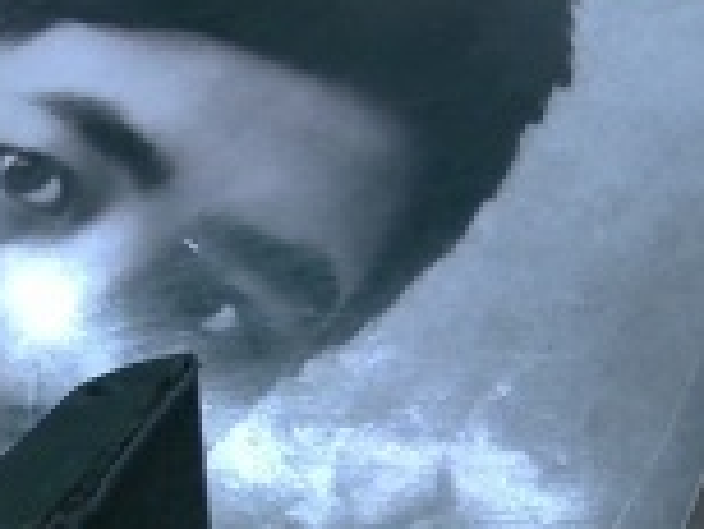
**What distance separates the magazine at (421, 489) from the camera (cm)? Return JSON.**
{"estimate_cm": 10.9}

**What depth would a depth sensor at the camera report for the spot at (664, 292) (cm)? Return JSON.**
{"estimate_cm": 11.7}

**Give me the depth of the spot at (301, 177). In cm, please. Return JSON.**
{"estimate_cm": 13.6}

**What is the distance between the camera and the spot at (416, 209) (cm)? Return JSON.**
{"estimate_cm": 13.0}

